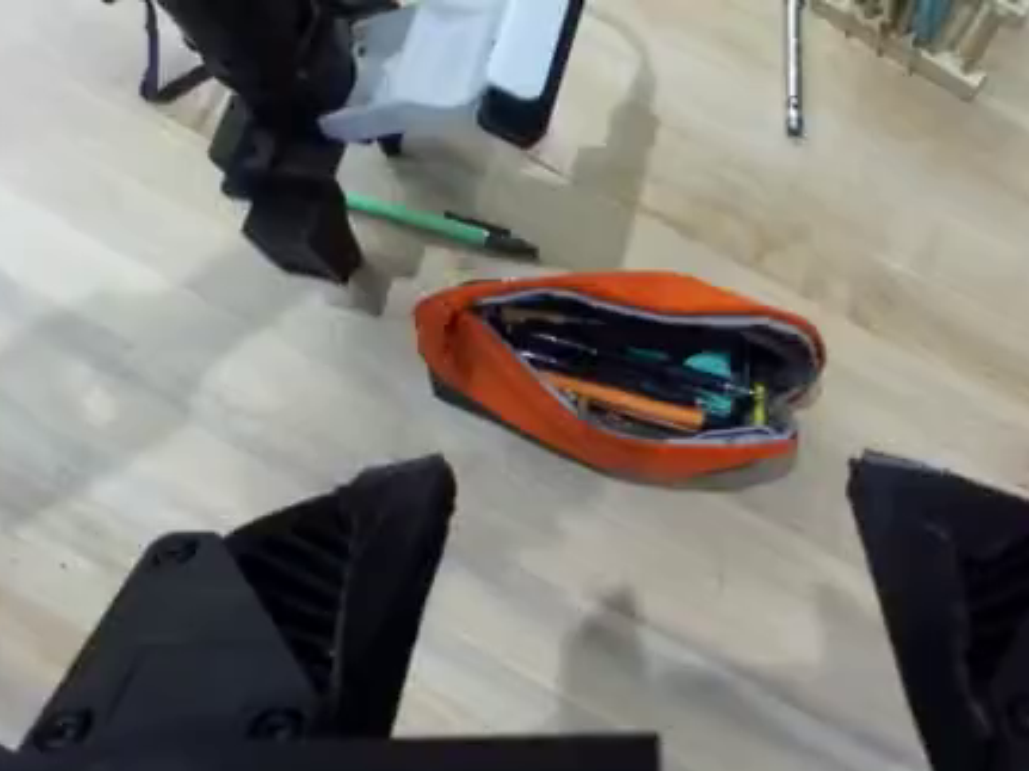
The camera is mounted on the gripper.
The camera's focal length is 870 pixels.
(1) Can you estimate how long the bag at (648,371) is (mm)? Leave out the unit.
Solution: 219
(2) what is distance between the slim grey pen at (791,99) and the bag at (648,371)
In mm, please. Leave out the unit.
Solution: 218
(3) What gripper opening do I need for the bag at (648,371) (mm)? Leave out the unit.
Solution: 111
